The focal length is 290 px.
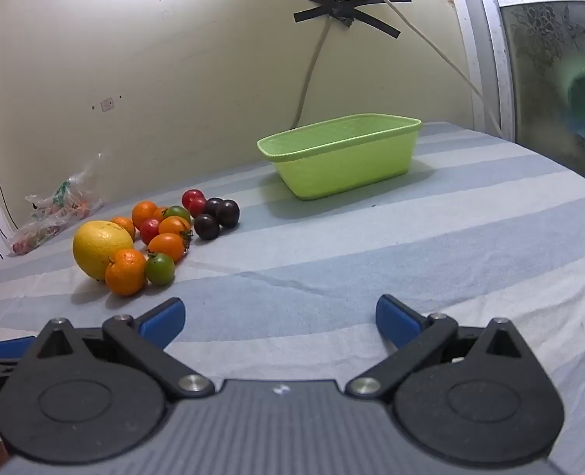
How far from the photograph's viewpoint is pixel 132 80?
1.501ft

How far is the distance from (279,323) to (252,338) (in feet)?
0.060

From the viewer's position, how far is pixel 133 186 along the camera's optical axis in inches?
22.51

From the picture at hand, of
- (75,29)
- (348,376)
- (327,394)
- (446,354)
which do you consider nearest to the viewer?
(327,394)

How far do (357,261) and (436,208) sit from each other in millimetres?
92

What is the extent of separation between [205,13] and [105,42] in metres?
0.227

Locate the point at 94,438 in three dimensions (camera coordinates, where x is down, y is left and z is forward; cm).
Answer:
(3.6, 3.4, 3.3)

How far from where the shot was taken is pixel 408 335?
98mm

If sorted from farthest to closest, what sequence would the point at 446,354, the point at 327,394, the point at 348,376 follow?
the point at 348,376
the point at 446,354
the point at 327,394

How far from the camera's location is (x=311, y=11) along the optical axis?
40.8 centimetres

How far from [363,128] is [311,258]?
0.278 m

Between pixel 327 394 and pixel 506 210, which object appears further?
pixel 506 210

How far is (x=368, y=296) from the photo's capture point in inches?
6.48

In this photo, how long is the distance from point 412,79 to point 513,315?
508mm

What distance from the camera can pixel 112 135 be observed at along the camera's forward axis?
0.512 metres

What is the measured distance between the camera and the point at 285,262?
0.699 ft

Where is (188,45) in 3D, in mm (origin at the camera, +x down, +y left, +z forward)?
(-361, 192, 434)

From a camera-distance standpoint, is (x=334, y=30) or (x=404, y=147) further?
(x=334, y=30)

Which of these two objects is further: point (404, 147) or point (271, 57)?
point (271, 57)

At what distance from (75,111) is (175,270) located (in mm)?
559

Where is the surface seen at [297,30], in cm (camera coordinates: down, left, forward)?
(-37.3, -1.3, 42.9)

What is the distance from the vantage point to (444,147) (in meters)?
0.346

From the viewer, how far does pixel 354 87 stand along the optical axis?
484 mm
